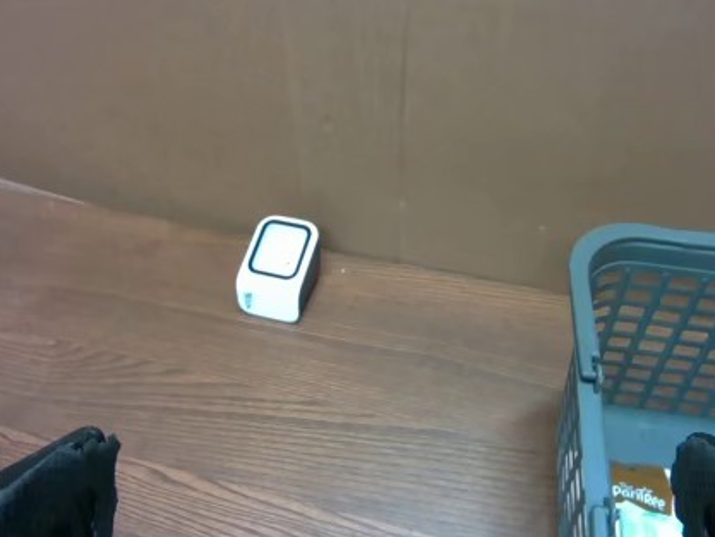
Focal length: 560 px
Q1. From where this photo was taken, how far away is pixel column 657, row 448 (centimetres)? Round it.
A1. 59

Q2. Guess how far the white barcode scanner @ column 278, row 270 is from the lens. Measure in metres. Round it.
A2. 0.76

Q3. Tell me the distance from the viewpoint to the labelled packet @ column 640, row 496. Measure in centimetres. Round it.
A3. 53

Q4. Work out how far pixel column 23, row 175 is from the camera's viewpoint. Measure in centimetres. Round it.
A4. 105

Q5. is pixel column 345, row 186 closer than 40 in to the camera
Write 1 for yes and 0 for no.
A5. 1

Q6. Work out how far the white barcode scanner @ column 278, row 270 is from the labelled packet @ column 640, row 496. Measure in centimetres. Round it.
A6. 50

